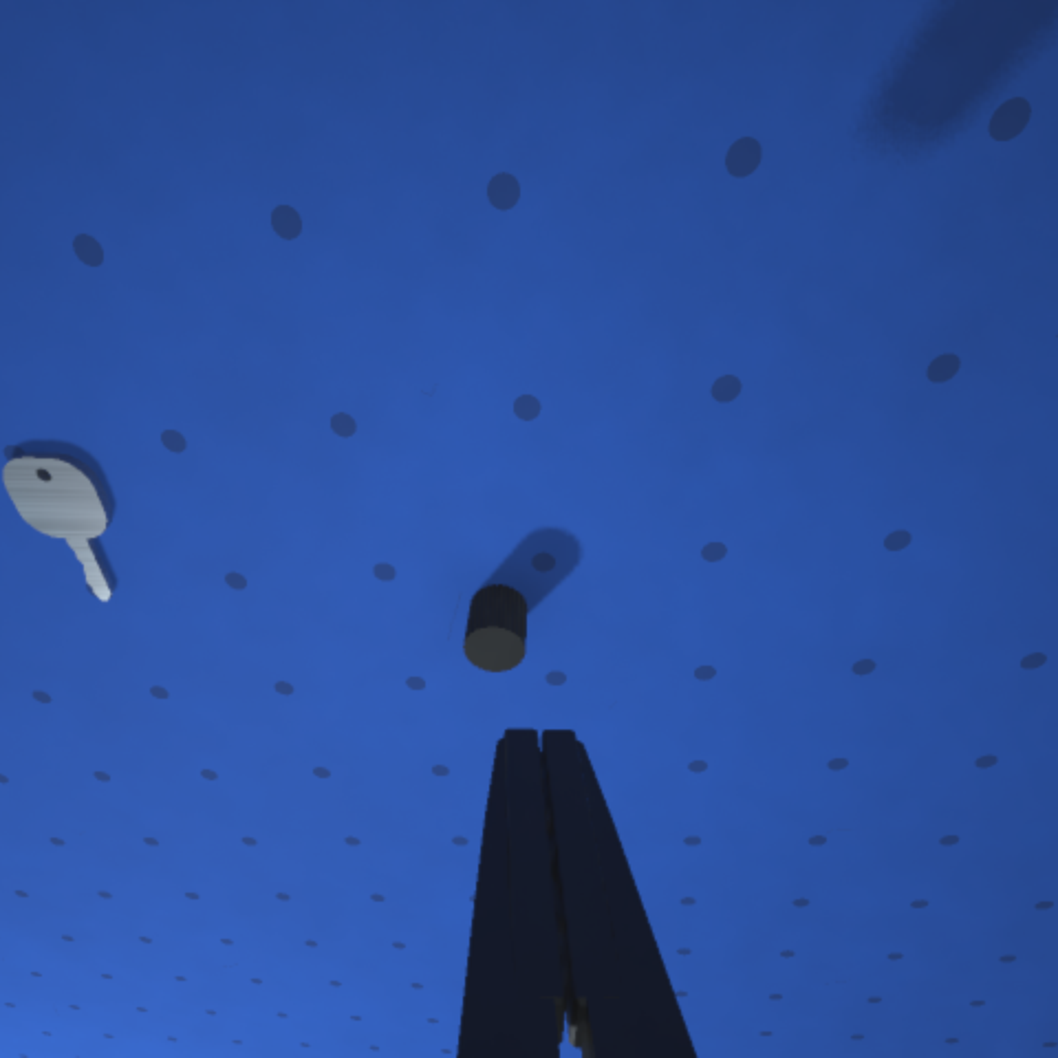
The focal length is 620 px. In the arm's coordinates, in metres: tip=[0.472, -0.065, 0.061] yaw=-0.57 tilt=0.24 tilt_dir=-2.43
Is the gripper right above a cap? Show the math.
Cap: pixel (497, 629)
Spot straight below the gripper: (542, 523)
Offset right in the image ≈ -0.011 m
Offset up in the image ≈ -0.022 m
Image right, in the arm's axes = (cos(yaw), sin(yaw)) = (cos(-0.57), sin(-0.57)) = (0.842, -0.540)
Image up, in the arm's axes = (-sin(yaw), cos(yaw)) = (0.540, 0.842)
Move = offset right × image right + offset up × image up = -0.011 × (0.842, -0.540) + (-0.022) × (0.540, 0.842) = (-0.021, -0.013) m
Target = tip + move = (0.472, -0.065) + (-0.021, -0.013) = (0.451, -0.078) m
Length of the move = √((-0.021)² + (-0.013)²) = 0.025 m
Lined up (within 0.02 m)? 0.025 ≥ 0.02, so no
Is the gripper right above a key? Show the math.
Key: pixel (65, 505)
Spot straight below the gripper: (542, 523)
Offset right in the image ≈ -0.131 m
Offset up in the image ≈ -0.002 m
Image right, in the arm's axes = (cos(yaw), sin(yaw)) = (cos(-0.57), sin(-0.57)) = (0.842, -0.540)
Image up, in the arm's axes = (-sin(yaw), cos(yaw)) = (0.540, 0.842)
Move = offset right × image right + offset up × image up = -0.131 × (0.842, -0.540) + (-0.002) × (0.540, 0.842) = (-0.111, 0.069) m
Target = tip + move = (0.472, -0.065) + (-0.111, 0.069) = (0.361, 0.004) m
Length of the move = √((-0.111)² + 0.069²) = 0.131 m
Lined up (within 0.02 m)? 0.131 ≥ 0.02, so no
